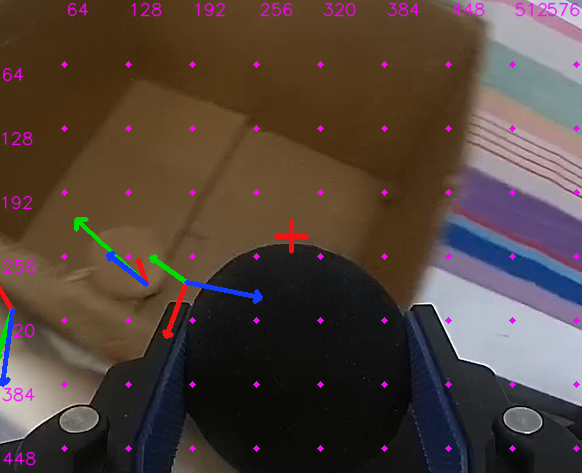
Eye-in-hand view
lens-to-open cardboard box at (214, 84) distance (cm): 49.2
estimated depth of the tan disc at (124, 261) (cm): 41.7
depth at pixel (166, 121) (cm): 50.4
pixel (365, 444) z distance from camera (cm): 10.6
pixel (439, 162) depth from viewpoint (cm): 32.4
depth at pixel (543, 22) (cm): 59.7
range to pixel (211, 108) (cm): 51.4
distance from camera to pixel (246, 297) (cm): 11.1
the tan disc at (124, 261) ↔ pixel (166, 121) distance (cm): 16.0
